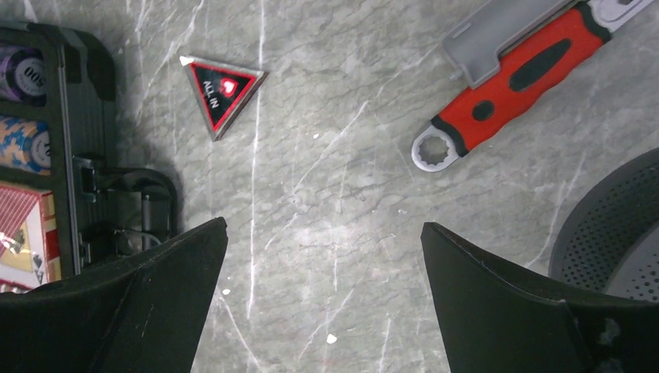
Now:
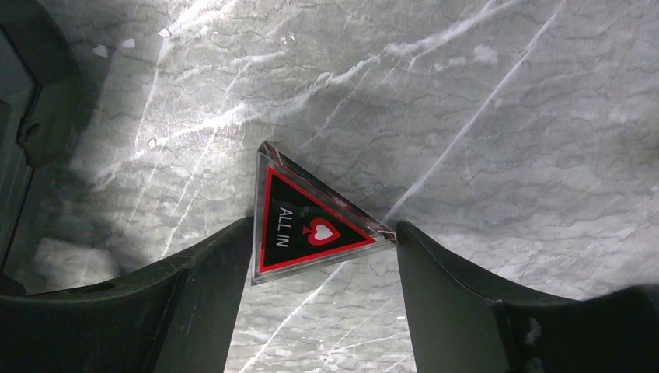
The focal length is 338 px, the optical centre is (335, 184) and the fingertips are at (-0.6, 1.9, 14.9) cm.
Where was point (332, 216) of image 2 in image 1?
[229, 73]
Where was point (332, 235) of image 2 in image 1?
[234, 85]
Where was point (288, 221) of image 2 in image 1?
[211, 88]
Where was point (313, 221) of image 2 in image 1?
[221, 81]
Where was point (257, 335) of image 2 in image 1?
[244, 196]
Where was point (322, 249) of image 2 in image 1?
[234, 97]
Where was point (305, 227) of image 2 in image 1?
[220, 87]
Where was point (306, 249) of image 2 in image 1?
[227, 102]
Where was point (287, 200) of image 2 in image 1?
[206, 78]
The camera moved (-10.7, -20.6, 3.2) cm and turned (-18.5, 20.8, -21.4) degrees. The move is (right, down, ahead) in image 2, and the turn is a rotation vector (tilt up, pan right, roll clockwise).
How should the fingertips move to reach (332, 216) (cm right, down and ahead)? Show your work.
Same point in image 1: (229, 73)
Lens distortion: small
With the camera's turn undone = (229, 73) rotated by (18.5, -20.8, 21.4) degrees = (127, -188)
Shift in y = -188 − 216 = -404 px
Pixels from centre = -188 − 184 = -372 px
Depth = (focal length × move down − pixels from centre × move ahead) / shift = (338 × (-20.6) − (-372) × 3.2) / (-404) = (-6962.8 − (-1190.4)) / (-404) = -5772.4 / (-404) = 14.3 cm
Right of the camera = (x − centre x) × depth / focal length = (332 − 335) × 14.3 / 338 = -0.1 cm
Down from the camera = (y − centre y) × depth / focal length = (216 − 184) × 14.3 / 338 = 1.4 cm
Offset = (right, down, depth) − fingertips = (-0.1, 1.4, 14.3) − (-0.6, 1.9, 14.9) = (0.5, -0.5, -0.6) cm
Between the fingers? yes
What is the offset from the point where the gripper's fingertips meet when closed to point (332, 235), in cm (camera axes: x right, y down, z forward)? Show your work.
Same point in image 1: (234, 85)
Lens distortion: small
With the camera's turn undone = (234, 85) rotated by (18.5, -20.8, 21.4) degrees = (130, -163)
Shift in y = -163 − 235 = -398 px
Pixels from centre = -163 − 184 = -347 px
Depth = (focal length × move down − pixels from centre × move ahead) / shift = (338 × (-20.6) − (-347) × 3.2) / (-398) = (-6962.8 − (-1110.4)) / (-398) = -5852.4 / (-398) = 14.7 cm
Right of the camera = (x − centre x) × depth / focal length = (332 − 335) × 14.7 / 338 = -0.1 cm
Down from the camera = (y − centre y) × depth / focal length = (235 − 184) × 14.7 / 338 = 2.2 cm
Offset = (right, down, depth) − fingertips = (-0.1, 2.2, 14.7) − (-0.6, 1.9, 14.9) = (0.5, 0.3, -0.2) cm
Between the fingers? yes
